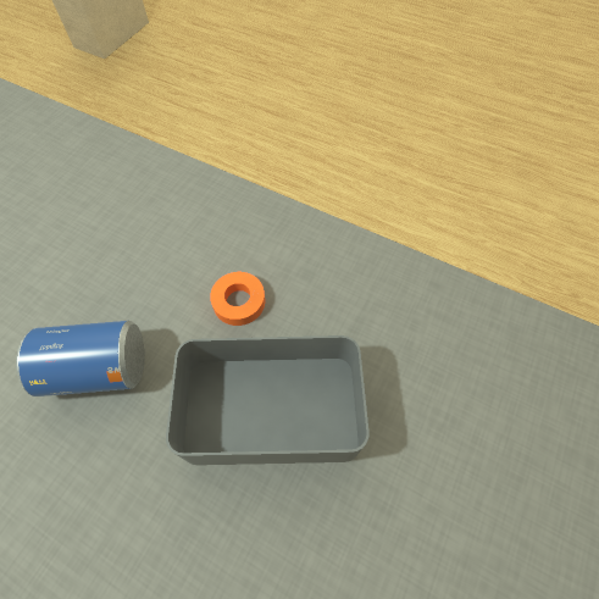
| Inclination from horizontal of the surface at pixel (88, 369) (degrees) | 40 |
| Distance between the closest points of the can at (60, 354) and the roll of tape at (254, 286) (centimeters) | 8.7 |
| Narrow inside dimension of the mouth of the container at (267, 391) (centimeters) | 11.0 |
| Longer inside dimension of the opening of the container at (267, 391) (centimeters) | 18.5 |
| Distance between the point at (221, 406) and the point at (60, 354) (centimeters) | 17.5 |
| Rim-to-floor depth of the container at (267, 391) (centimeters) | 6.4 |
